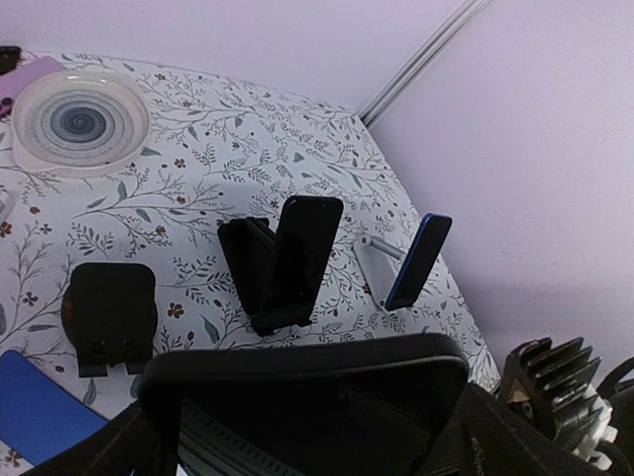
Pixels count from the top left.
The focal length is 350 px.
For the spot at pixel [128, 223] versus the spot at pixel [515, 192], the deeper object is the spot at pixel [515, 192].
The depth of the spot at pixel [245, 333] is 35.1cm.
Weighing the spot at pixel [378, 117] against the spot at pixel [605, 194] for camera distance, the nearer is the spot at pixel [605, 194].
Along the camera's viewing axis, the spot at pixel [236, 286] is 37.4cm out.
Taking depth into account, the spot at pixel [236, 286] and the spot at pixel [245, 333] are 5.4cm apart.
The camera sees the spot at pixel [429, 288] at a depth of 59.3cm.
